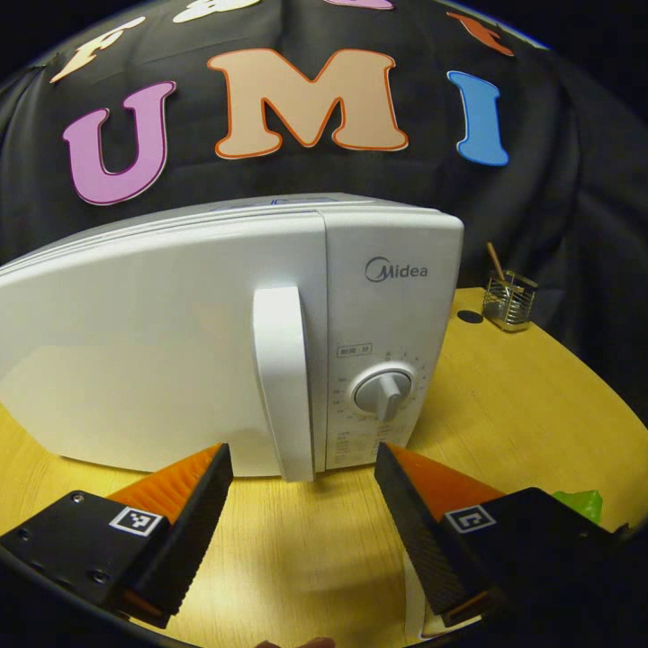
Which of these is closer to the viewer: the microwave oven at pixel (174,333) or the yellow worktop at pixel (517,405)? Should be the microwave oven.
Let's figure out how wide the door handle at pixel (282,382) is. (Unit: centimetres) It measures about 2.0 centimetres.
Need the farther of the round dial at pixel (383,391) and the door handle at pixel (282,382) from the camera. Looks like the round dial.
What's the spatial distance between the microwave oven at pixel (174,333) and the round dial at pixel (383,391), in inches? Roughly 4.8 inches.
